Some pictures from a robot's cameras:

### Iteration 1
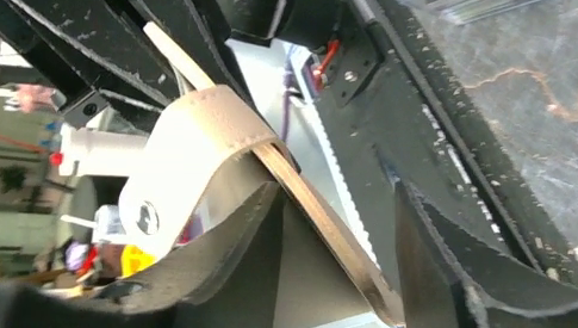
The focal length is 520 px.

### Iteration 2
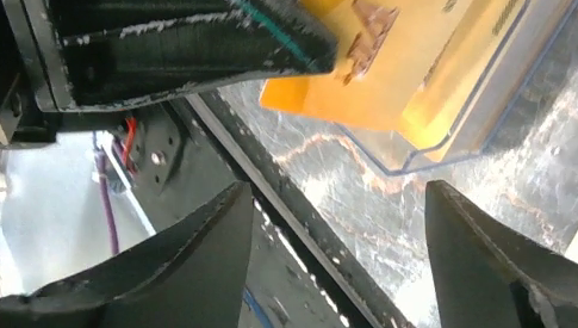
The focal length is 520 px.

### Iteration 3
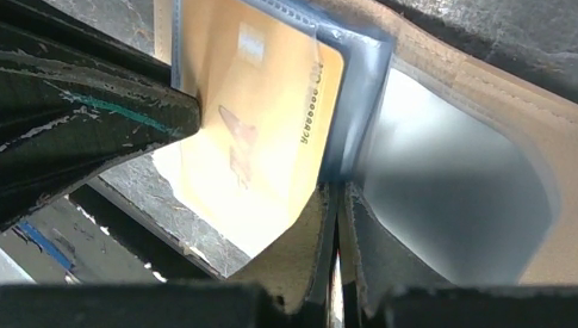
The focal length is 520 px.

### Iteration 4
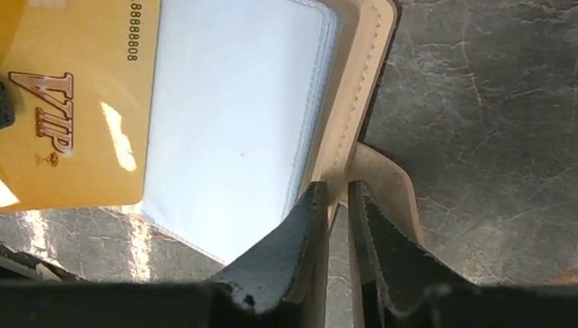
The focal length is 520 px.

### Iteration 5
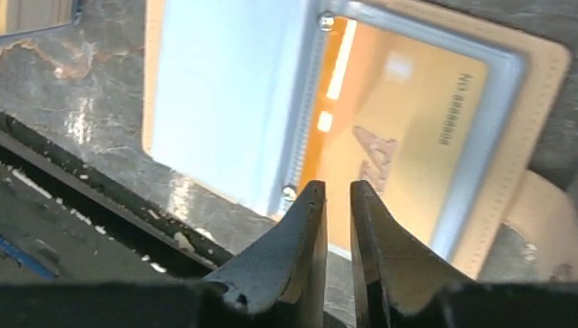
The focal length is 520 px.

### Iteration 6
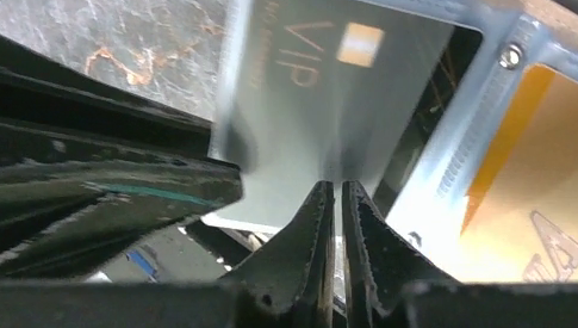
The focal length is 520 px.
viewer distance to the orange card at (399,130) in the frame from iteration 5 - 17.1 cm
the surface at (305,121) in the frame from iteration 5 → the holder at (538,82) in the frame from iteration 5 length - 8.1 cm
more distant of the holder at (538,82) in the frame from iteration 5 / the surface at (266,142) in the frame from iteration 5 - The surface at (266,142) in the frame from iteration 5
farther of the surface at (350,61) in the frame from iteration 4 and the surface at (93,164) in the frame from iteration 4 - The surface at (93,164) in the frame from iteration 4
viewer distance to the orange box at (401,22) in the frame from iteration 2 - 16.7 cm
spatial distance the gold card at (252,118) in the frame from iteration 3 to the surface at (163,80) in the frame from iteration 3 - 3.2 cm
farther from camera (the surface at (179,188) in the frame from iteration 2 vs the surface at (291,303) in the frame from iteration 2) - The surface at (179,188) in the frame from iteration 2
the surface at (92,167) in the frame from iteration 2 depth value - 55.0 cm
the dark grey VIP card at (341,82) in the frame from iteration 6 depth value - 12.5 cm
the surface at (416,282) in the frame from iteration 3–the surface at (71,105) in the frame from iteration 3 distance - 9.9 cm
